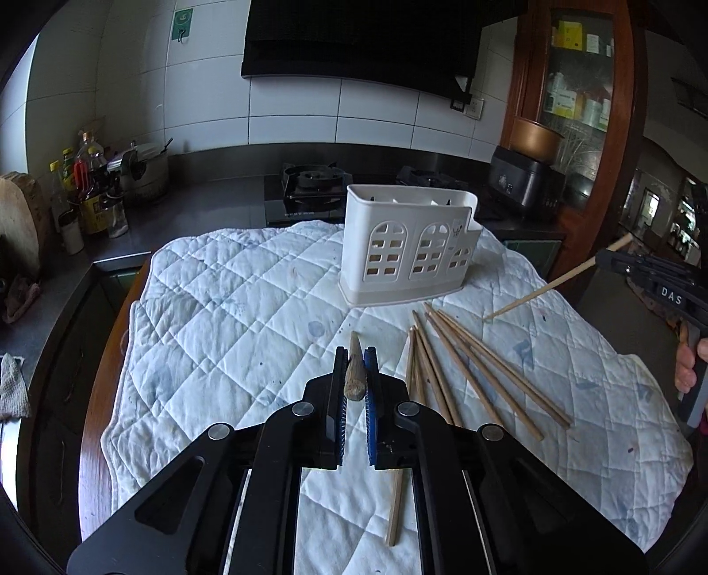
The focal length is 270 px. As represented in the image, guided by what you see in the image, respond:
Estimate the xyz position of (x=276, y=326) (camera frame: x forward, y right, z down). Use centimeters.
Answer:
(31.1, -9.5, 4.7)

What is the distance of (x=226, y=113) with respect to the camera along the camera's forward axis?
74.0 centimetres

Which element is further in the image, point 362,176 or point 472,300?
point 362,176

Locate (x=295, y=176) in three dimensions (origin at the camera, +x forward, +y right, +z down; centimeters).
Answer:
(70.1, -17.1, -30.5)

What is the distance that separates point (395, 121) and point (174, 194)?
2.853 feet

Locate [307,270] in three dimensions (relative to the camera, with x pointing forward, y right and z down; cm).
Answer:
(40.7, -7.4, -2.3)

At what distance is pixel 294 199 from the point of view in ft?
2.297

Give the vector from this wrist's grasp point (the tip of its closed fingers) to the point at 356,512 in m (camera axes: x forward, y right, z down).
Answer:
(0.027, 0.000, 0.140)

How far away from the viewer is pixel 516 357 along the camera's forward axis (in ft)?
0.999

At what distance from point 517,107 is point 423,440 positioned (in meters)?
1.488

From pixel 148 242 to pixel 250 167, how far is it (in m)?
0.524

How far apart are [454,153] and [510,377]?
114.4 cm

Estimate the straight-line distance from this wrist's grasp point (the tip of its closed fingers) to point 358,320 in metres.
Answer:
0.203

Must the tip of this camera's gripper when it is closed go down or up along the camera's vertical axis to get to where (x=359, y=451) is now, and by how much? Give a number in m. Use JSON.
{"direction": "down", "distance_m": 0.106}

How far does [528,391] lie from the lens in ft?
0.845

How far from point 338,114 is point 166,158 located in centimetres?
63.7

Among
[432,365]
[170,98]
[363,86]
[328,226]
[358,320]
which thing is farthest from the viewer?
[363,86]

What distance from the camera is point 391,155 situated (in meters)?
1.014

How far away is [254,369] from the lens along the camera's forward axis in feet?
0.846

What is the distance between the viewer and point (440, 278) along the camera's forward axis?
0.374 meters

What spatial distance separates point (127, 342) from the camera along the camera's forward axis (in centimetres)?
25.2

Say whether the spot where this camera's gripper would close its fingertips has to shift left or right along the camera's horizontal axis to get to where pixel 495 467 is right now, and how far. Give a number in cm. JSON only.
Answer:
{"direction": "right", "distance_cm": 3.6}

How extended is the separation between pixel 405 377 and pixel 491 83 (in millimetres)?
1369

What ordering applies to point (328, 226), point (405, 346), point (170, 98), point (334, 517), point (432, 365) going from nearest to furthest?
point (334, 517), point (432, 365), point (405, 346), point (328, 226), point (170, 98)

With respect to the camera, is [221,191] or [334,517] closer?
[334,517]

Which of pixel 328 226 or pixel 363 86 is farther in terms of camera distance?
pixel 363 86

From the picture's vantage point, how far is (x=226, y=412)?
0.214 m
